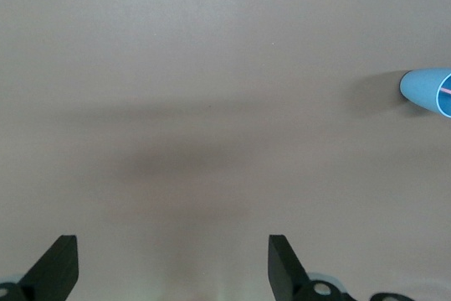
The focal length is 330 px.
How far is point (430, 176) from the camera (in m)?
0.647
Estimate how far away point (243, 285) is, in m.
0.689
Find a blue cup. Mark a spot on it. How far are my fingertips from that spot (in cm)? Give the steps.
Where the fingertips would meet: pixel (173, 242), depth ≈ 16.4 cm
Blue cup: pixel (433, 90), depth ≈ 51.7 cm
Ahead = object depth - fingertip depth = 51.7 - 16.4 = 35.3 cm
Right of the fingertips ≈ 39.5 cm
Down from the fingertips ≈ -10.8 cm
Total distance = √(ahead² + right² + down²) = √(35.3² + 39.5² + (-10.8)²) = 54.1 cm
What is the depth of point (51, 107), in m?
0.567
